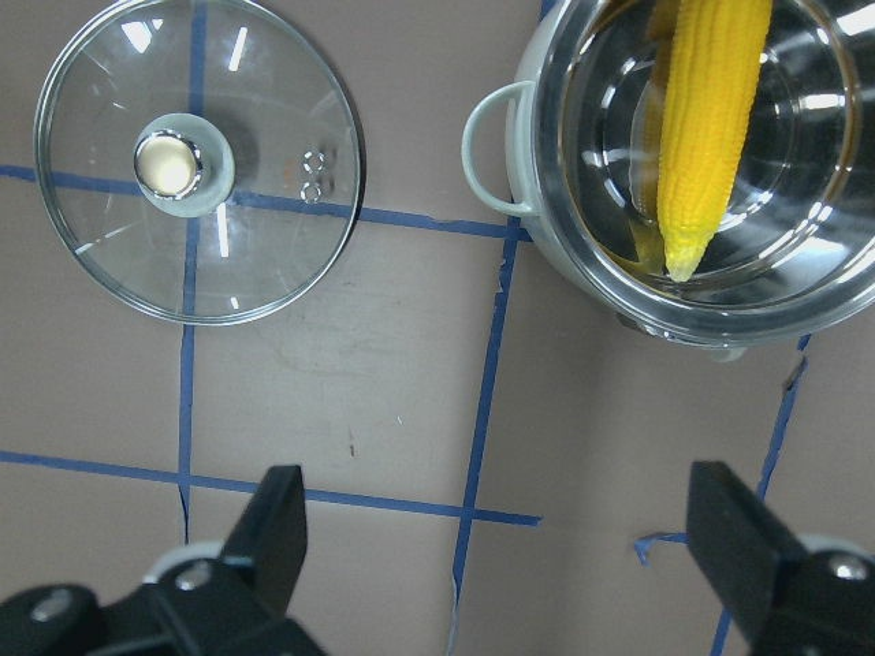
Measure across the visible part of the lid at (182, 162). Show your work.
Real size ~ 23.3 cm
Edge pixels: (34, 162), (362, 162)
Size in the image = 362 - 34 = 328 px
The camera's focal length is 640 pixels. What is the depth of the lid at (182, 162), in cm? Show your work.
Distance from the camera = focal length * real size / size in the image = 640 * 23.3 / 328 = 45.5 cm
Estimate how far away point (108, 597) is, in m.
0.56
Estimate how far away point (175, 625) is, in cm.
8.8
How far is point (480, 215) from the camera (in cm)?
47.6
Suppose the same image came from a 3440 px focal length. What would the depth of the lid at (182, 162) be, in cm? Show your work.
Distance from the camera = focal length * real size / size in the image = 3440 * 23.3 / 328 = 244.4 cm
